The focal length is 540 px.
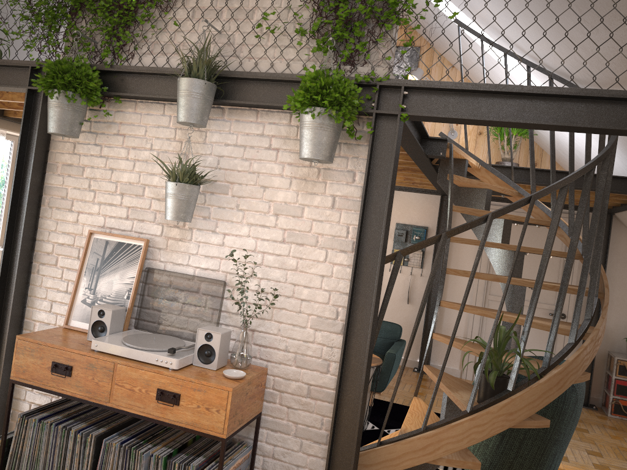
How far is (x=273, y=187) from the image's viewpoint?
2964 mm

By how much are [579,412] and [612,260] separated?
11.3 feet

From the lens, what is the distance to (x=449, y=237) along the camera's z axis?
2860mm

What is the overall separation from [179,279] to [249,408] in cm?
84

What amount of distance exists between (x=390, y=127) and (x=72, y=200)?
6.59ft

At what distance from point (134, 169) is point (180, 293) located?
0.80 meters

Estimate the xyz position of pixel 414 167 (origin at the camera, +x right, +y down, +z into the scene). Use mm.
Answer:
(917, -403, 4907)

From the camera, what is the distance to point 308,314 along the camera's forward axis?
9.39 ft

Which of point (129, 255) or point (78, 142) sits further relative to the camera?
point (78, 142)

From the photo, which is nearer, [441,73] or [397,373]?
[397,373]

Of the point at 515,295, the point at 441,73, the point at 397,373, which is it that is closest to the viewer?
the point at 515,295

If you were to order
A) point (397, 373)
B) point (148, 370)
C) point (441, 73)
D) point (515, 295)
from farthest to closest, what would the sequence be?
point (441, 73) → point (397, 373) → point (515, 295) → point (148, 370)

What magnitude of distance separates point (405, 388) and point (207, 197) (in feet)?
13.7

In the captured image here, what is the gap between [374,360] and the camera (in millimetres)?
4881

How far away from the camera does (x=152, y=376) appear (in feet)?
8.52

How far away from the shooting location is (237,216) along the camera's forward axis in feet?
9.89

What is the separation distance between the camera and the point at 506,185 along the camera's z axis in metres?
4.72

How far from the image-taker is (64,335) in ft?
9.80

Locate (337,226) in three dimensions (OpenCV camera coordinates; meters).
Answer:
(0.13, 0.08, 2.84)

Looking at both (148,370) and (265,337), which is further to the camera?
(265,337)

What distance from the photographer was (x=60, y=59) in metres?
3.14

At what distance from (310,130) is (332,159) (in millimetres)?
181

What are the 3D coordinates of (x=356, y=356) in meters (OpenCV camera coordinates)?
(0.22, 0.73, 2.73)
